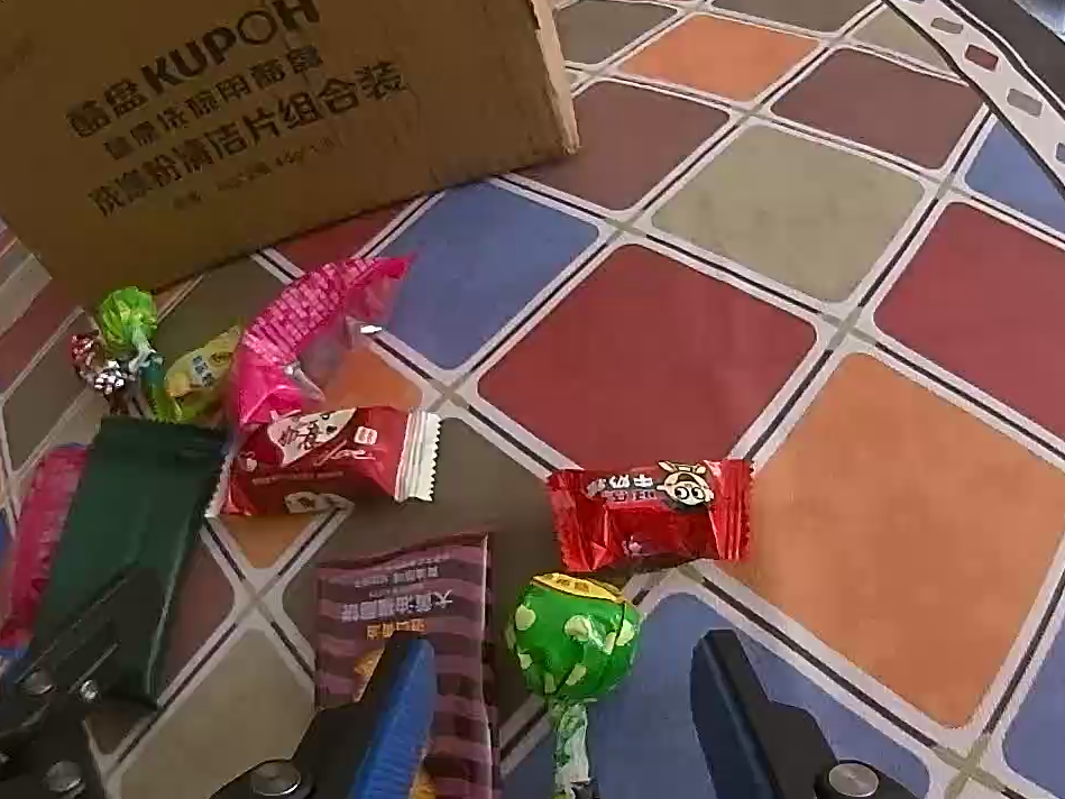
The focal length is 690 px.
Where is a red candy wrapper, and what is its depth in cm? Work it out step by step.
Position in the image: (648, 513)
Opposite edges: (553, 523), (749, 510)
Size in pixels = √((749 − 553)² + (523 − 510)²) = 196 px
Physical size ≈ 3.9 cm
Distance = focal length × physical size / size in pixels = 690 × 3.9 / 196 = 13.7 cm
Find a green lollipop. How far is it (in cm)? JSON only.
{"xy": [575, 642], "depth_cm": 11.5}
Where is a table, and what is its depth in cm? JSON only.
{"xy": [911, 474], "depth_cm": 13.9}
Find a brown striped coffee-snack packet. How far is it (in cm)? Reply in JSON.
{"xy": [462, 717], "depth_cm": 12.7}
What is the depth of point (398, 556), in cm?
15.0
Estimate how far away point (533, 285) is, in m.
0.197
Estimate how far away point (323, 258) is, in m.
0.233
